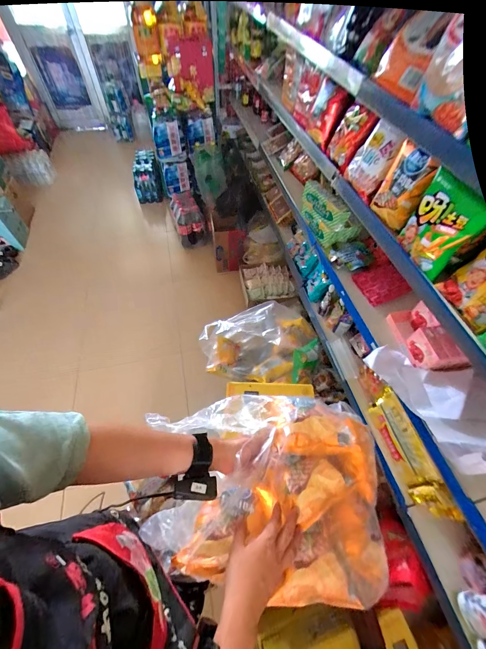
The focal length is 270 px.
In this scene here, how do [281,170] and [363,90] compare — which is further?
[281,170]

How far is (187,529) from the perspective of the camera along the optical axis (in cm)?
49.0

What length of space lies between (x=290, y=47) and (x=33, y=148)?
5.591ft

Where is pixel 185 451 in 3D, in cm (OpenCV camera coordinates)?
(-9.6, 20.9, 44.6)

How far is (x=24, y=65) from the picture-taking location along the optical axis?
1.32 m

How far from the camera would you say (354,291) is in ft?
3.35

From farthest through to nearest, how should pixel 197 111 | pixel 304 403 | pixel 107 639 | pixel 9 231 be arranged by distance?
pixel 197 111 → pixel 9 231 → pixel 304 403 → pixel 107 639

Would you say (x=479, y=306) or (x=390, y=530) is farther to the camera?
(x=390, y=530)

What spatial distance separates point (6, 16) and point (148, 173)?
3.741ft

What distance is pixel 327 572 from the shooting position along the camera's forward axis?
44.8 cm

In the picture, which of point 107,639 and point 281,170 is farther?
point 281,170

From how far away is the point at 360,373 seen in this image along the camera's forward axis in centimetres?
106.9

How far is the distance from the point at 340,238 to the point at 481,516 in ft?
3.12

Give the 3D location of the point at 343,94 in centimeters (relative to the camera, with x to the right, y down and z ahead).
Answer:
(36.0, -82.2, 96.6)

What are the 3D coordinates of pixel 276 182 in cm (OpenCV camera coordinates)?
(22.6, -95.7, 181.3)

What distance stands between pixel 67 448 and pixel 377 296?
0.97m

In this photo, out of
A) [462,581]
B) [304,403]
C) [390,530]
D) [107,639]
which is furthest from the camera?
[390,530]

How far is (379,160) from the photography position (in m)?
0.76

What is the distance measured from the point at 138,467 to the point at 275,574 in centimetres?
24.9

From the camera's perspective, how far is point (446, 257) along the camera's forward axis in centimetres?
58.4

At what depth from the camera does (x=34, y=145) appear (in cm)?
176.0

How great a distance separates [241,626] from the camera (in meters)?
0.33
